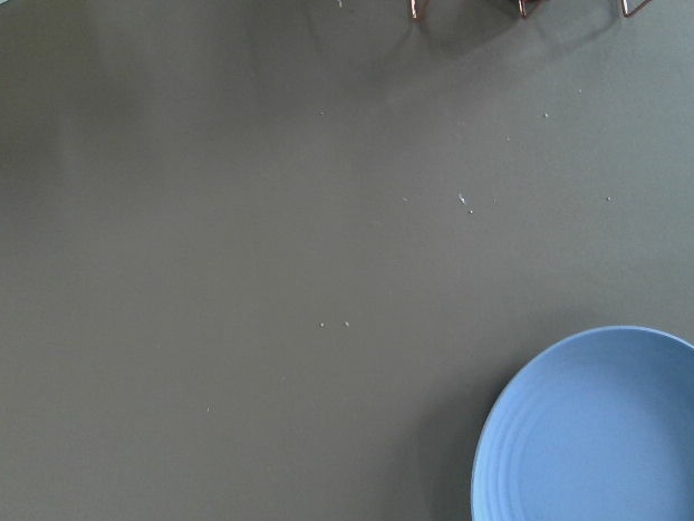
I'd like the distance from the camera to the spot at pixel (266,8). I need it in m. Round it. 0.38
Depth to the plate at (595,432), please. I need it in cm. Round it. 39
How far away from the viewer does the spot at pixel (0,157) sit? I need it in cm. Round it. 35
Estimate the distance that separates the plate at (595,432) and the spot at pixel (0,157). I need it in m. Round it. 0.47
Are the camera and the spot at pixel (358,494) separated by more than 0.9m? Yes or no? no
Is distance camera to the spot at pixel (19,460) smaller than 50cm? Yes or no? yes
